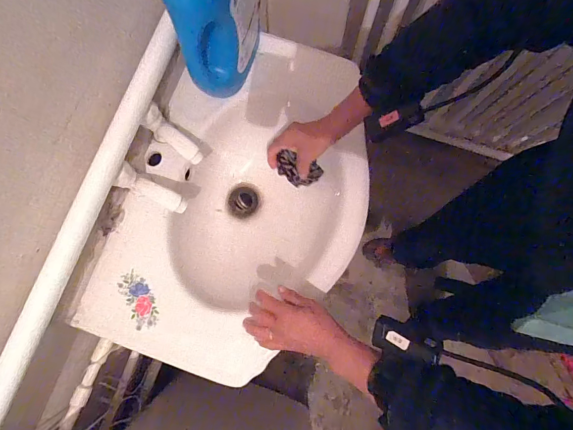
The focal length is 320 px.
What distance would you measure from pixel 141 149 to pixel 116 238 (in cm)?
15.2

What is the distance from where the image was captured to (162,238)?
524 millimetres

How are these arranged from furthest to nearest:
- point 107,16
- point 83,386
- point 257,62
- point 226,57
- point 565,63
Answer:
point 83,386
point 257,62
point 226,57
point 107,16
point 565,63

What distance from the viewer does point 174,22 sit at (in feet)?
1.343

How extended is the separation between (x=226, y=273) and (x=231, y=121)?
0.279 m

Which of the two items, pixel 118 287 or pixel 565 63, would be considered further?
pixel 118 287

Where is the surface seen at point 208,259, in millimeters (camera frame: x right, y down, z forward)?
(-145, 83, 594)

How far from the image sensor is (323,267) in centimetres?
53.4

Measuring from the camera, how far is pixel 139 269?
1.700 ft

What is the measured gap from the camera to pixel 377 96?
41.8cm

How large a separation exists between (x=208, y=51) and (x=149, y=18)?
3.21 inches

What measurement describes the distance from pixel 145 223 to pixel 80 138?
0.508 ft

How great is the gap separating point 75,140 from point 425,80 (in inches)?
18.06

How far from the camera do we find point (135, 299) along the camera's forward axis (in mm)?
511

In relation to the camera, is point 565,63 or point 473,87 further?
point 473,87

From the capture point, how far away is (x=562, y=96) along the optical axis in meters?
0.339

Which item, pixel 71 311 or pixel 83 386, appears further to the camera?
pixel 83 386

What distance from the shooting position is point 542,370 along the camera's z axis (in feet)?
1.122

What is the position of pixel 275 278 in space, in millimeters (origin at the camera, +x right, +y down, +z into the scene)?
(-20, 113, 575)

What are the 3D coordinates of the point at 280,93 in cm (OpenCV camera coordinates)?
(-1.1, -22.1, 58.4)

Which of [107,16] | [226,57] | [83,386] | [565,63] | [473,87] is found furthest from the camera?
[83,386]

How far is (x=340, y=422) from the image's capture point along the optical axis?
3.615ft

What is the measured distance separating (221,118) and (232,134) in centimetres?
3.8
